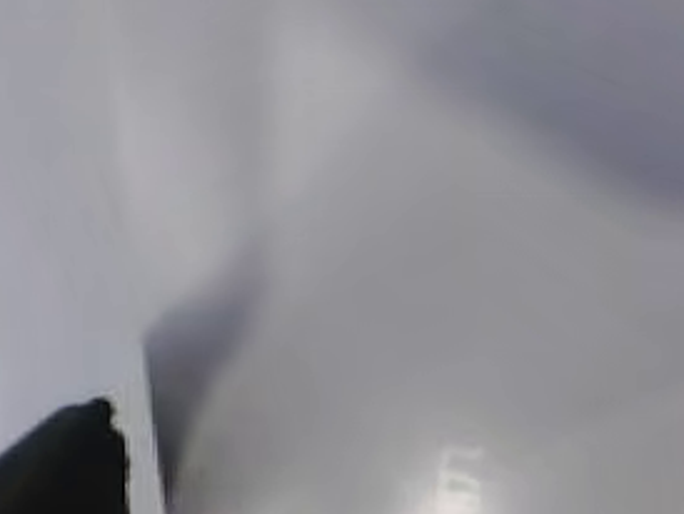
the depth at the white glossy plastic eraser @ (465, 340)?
About 11.1 centimetres.
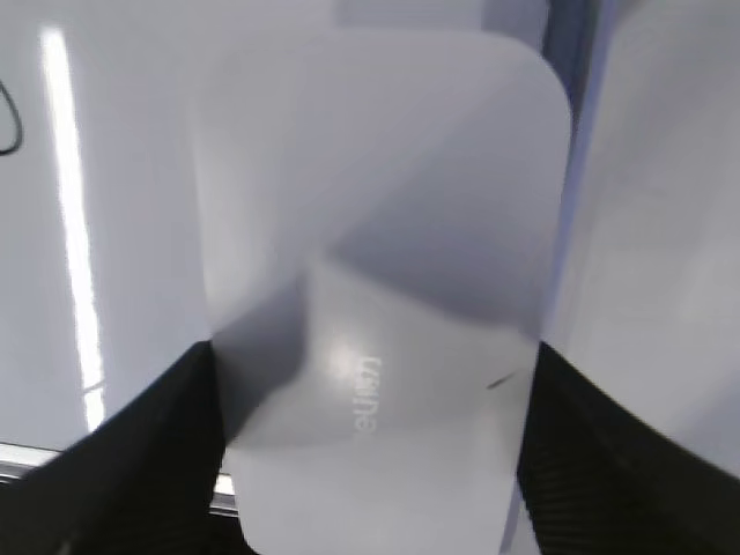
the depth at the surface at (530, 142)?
About 8.8 centimetres.
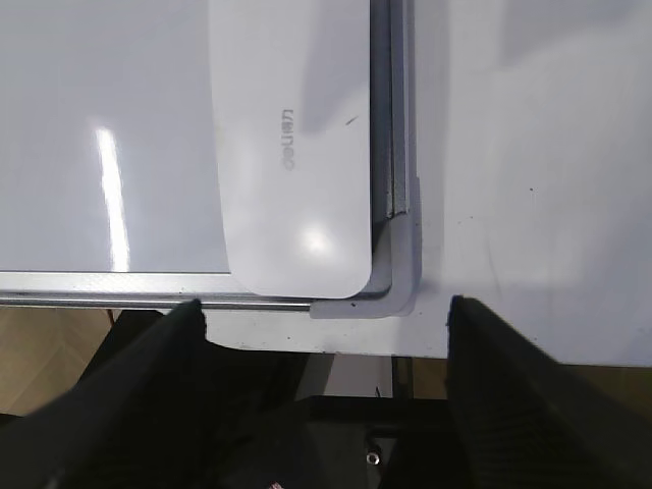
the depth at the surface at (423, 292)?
About 24.0 centimetres.
